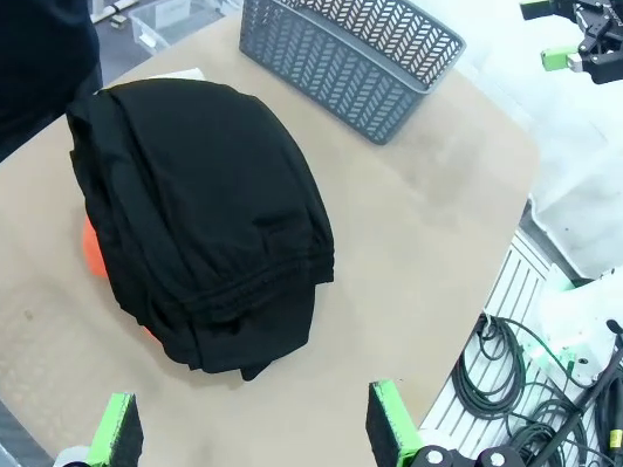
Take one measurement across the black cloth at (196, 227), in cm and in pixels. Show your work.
Real size: about 19.2 cm
Edge pixels: (105, 258), (316, 188)
Size in the image = sqrt((316 - 105)^2 + (258 - 188)^2) = 222 px
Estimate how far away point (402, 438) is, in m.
0.104
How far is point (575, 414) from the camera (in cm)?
59.2
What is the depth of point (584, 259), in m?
1.629
